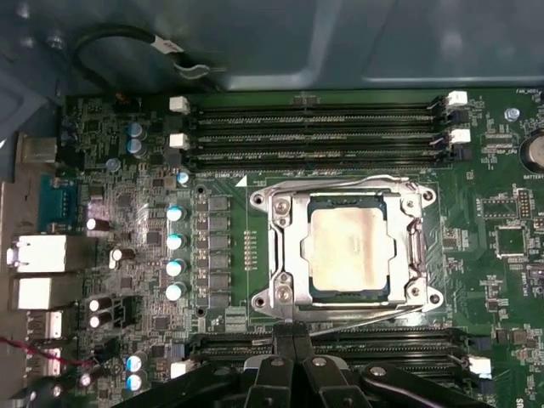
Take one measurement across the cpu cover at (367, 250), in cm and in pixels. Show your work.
Physical span: about 8.2 cm
Opposite edges: (268, 256), (423, 247)
Span in pixels = sqrt((423 - 268)^2 + (256 - 247)^2) = 155 px
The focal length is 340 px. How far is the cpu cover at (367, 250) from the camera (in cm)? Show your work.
Depth = focal length * physical span / span in pixels = 340 * 8.2 / 155 = 18.0 cm
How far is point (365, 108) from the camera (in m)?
0.19
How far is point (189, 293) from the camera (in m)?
0.18
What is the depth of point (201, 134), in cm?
18.6
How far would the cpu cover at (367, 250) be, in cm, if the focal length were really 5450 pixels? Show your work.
Depth = focal length * physical span / span in pixels = 5450 * 8.2 / 155 = 288.3 cm
